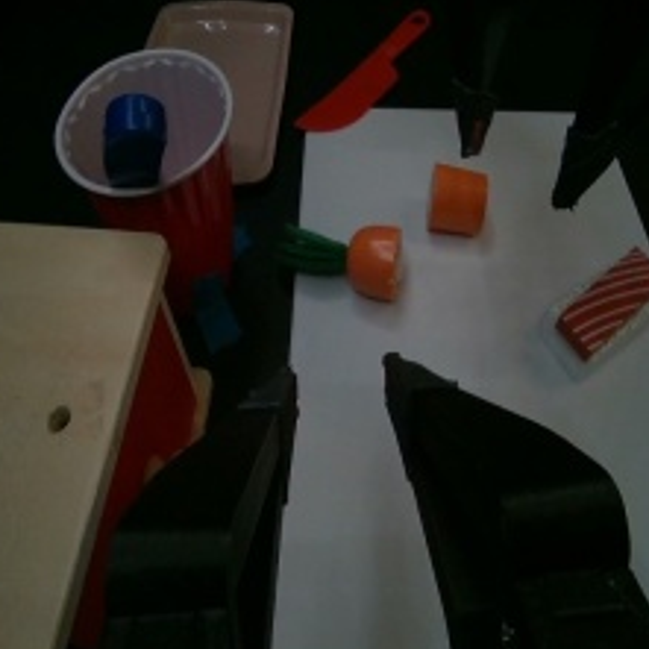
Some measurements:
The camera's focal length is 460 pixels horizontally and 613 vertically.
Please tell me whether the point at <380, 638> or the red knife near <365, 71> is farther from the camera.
The red knife near <365, 71> is further.

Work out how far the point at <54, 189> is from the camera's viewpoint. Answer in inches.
It's 15.0 inches away.

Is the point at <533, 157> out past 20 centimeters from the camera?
yes

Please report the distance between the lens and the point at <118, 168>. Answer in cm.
Close to 20.7 centimeters.

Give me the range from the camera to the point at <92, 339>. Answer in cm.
About 18.9 centimeters.

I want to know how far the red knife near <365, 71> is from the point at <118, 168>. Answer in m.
Straight line: 0.299 meters.

